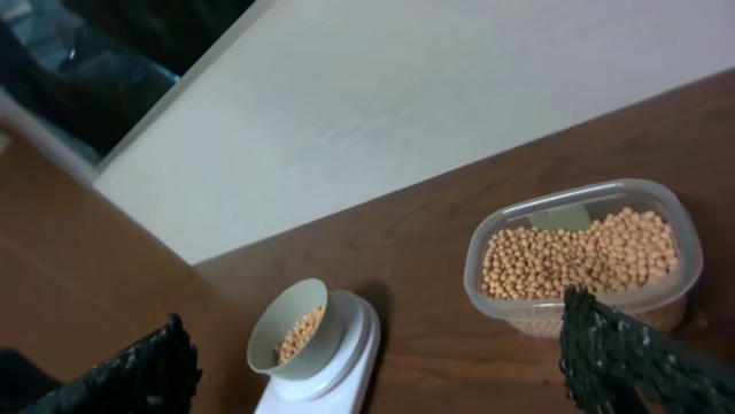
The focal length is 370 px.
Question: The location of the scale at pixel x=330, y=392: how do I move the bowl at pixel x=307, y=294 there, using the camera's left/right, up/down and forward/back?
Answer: right by 36 millimetres; down by 85 millimetres; back by 78 millimetres

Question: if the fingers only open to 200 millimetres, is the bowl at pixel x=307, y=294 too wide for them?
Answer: no

